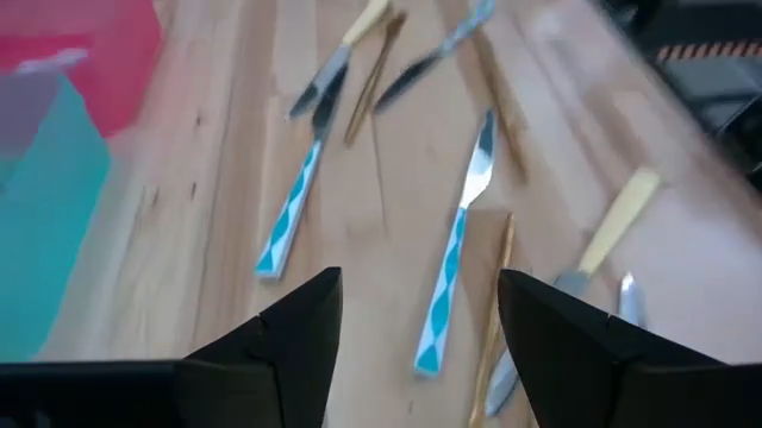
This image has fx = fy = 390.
the teal-patterned knife at (430,356) left or right of hand	right
the teal-patterned knife at (430,356) depth along approach from the gripper tips	0.074 m
the teal-patterned knife at (430,356) above/below tool axis (wrist cam)	down 0.086 m
